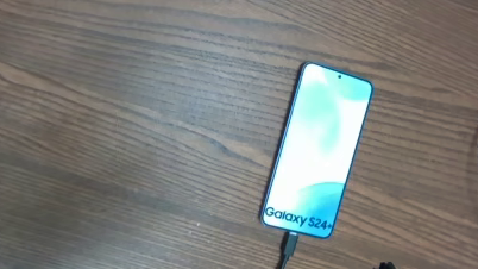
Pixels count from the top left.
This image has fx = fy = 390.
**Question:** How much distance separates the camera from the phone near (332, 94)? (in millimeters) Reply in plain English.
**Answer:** In camera coordinates, the phone near (332, 94) has a depth of 361 millimeters.

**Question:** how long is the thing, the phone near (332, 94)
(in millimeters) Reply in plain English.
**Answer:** Lengthwise, the phone near (332, 94) comes in at around 157 millimeters.

